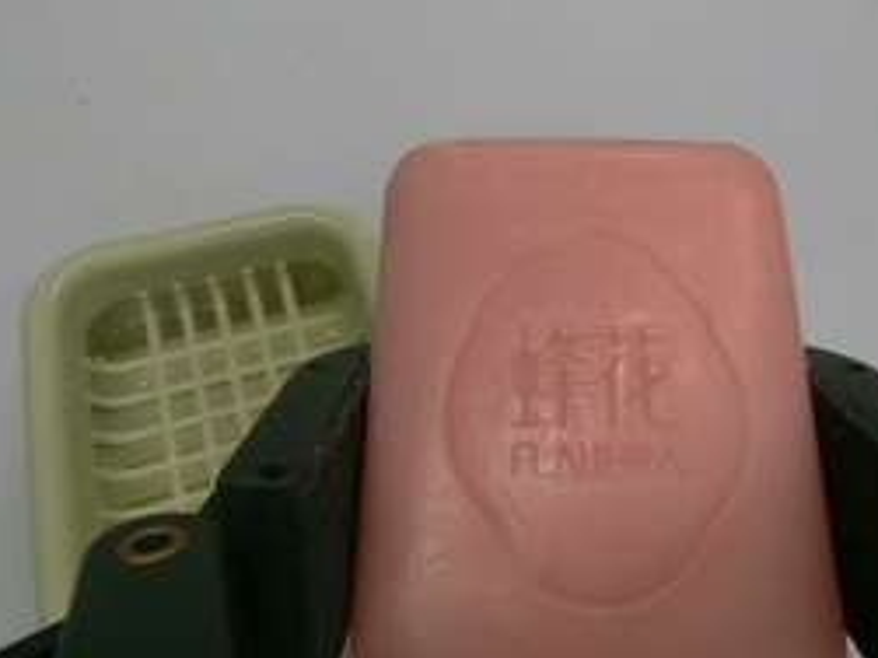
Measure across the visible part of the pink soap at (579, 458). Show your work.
Real size ≈ 4.7 cm
Endpoints: (369, 458), (816, 458)
Size in the image = 816 − 369 = 447 px
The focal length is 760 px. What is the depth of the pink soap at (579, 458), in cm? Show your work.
Depth = focal length × real size ÷ size in the image = 760 × 4.7 ÷ 447 = 8.0 cm
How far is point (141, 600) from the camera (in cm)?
5.9
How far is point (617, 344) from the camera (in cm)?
8.1
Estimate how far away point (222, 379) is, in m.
0.188
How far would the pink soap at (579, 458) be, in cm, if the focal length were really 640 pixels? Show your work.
Depth = focal length × real size ÷ size in the image = 640 × 4.7 ÷ 447 = 6.7 cm
